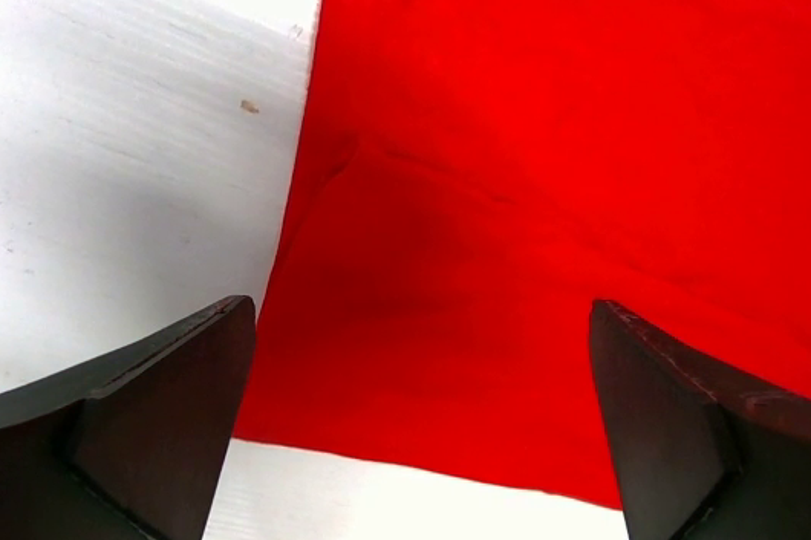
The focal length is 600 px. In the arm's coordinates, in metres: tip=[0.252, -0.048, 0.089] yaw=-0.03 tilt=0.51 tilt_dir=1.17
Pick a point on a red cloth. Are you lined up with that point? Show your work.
Red cloth: at (651, 92)
Where the gripper would land: (384, 205)
Gap right in the image ≈ 0.100 m
Gap up in the image ≈ 0.038 m
Image right, in the arm's axes = (cos(yaw), sin(yaw)) = (cos(-0.03), sin(-0.03)) = (1.000, -0.030)
Image up, in the arm's axes = (-sin(yaw), cos(yaw)) = (0.030, 1.000)
Move = gap right × image right + gap up × image up = 0.100 × (1.000, -0.030) + 0.038 × (0.030, 1.000) = (0.101, 0.035) m
Goal = tip + move = (0.252, -0.048) + (0.101, 0.035) = (0.353, -0.013) m
Length of the move = √(0.101² + 0.035²) = 0.107 m
Lined up (within 0.02 m)? 0.107 ≥ 0.02, so no
